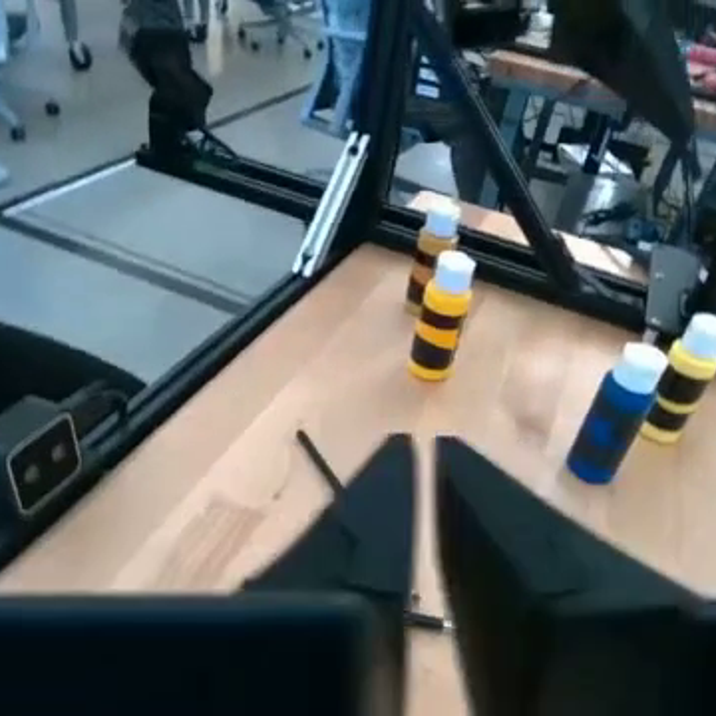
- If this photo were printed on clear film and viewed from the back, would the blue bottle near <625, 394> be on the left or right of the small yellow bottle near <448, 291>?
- left
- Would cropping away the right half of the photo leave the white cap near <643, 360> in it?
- no
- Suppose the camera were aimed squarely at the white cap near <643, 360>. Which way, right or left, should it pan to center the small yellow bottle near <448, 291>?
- left
